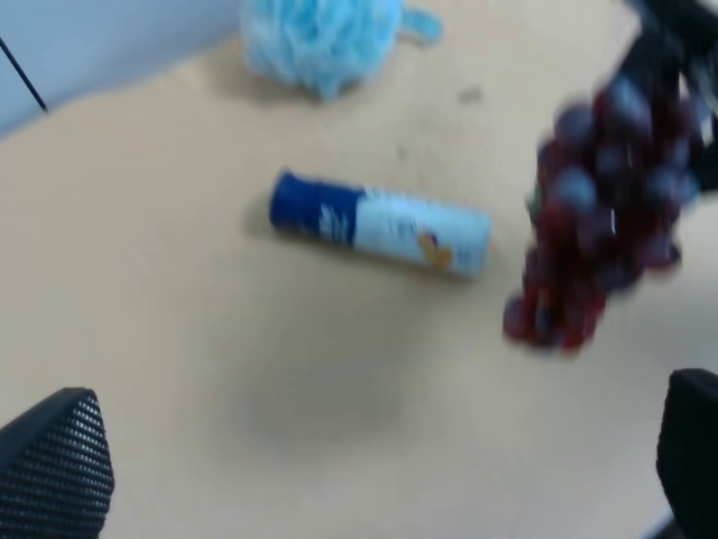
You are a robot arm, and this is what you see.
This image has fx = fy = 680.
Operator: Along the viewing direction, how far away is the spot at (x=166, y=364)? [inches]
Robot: around 20.6 inches
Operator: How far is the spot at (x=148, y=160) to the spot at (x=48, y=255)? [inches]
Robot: around 4.6 inches
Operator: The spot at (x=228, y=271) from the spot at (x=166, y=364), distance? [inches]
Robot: around 3.5 inches
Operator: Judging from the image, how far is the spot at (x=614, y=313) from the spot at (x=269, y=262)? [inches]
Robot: around 10.9 inches
